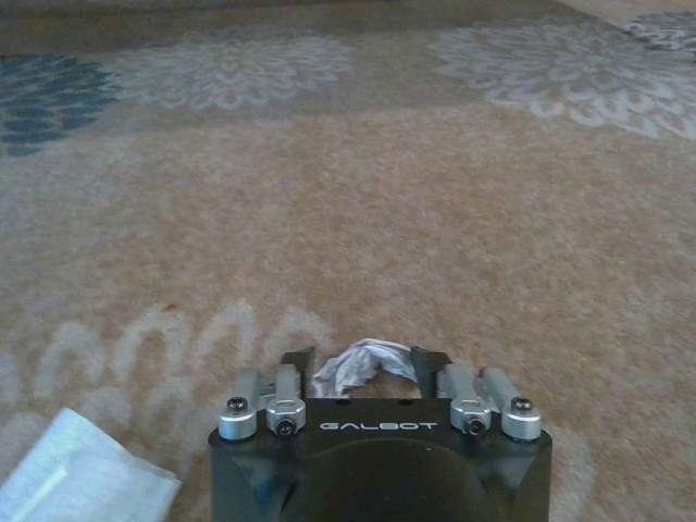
The spot at pixel column 645, row 303 and the wrapper located at column 76, row 484: distance (inches)? Format: JSON
=> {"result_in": 12.2}
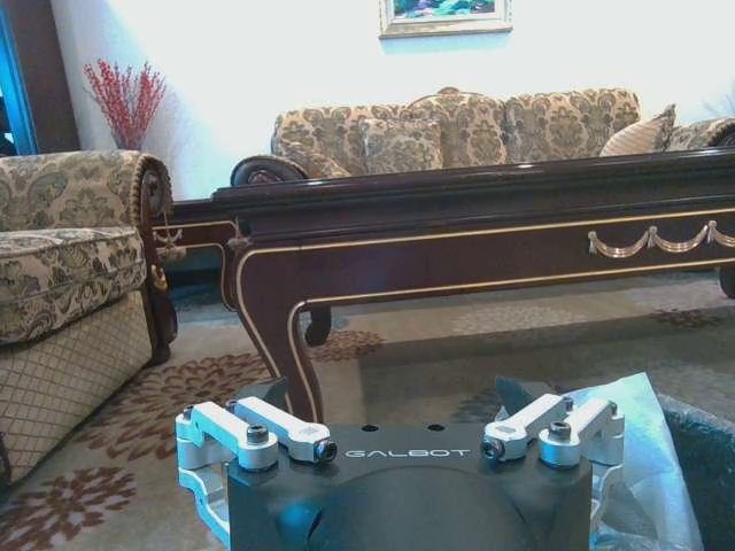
The spot at pixel column 358, row 75 and the liner located at column 643, row 454: distance (inches)? Format: JSON
=> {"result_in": 105.3}
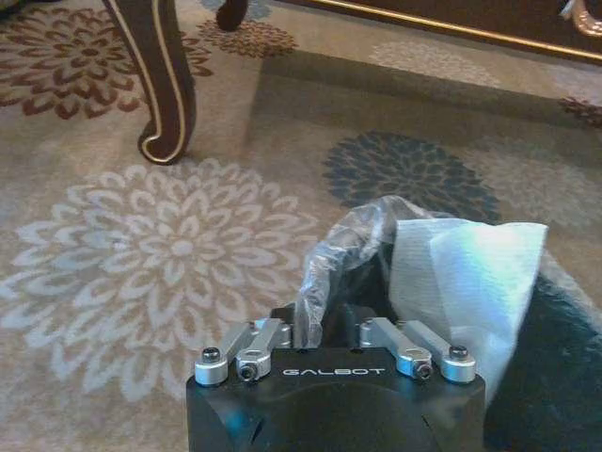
The spot at pixel column 118, row 185 and the spot at pixel column 550, row 280: distance (inches)? Format: JSON
=> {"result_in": 24.7}
